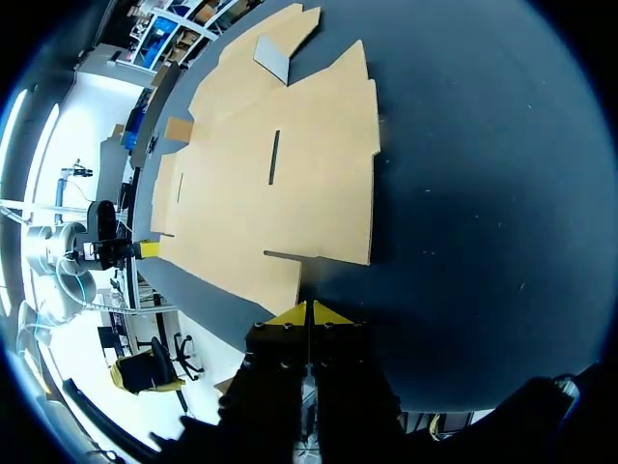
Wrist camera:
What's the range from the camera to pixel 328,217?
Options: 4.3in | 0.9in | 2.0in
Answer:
4.3in
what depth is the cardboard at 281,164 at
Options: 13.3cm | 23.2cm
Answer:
13.3cm
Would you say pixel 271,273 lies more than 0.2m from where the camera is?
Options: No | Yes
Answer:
No
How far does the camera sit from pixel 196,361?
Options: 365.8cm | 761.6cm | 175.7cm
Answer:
175.7cm
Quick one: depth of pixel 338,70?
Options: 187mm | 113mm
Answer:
113mm
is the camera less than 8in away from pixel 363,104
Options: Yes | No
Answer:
Yes
